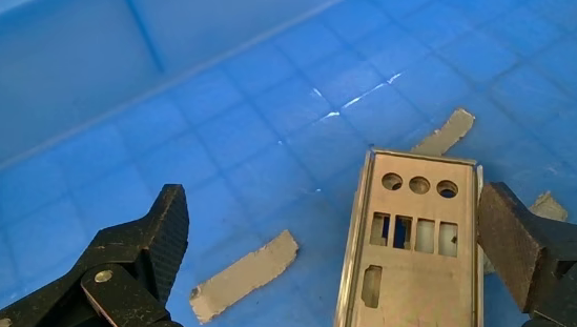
Which sits in front relative to the camera, point [294, 85] or the top plate seen at [415, 267]?
Answer:
the top plate seen at [415, 267]
Report the depth value at point [34, 234].
Answer:
~21.4 centimeters
What is the distance between point [12, 298] and the top plate seen at [415, 267], measured point to point?
Answer:
~17.0 centimeters
Range to point [12, 298]?
Answer:
~19.8 centimeters
Give me the depth of point [109, 188].
Answer:
~22.3 centimeters
Point [487, 149] — depth?
Answer:
~21.0 centimeters
Find the distance between point [109, 188] and point [294, 85].
Answer:
~10.7 centimeters
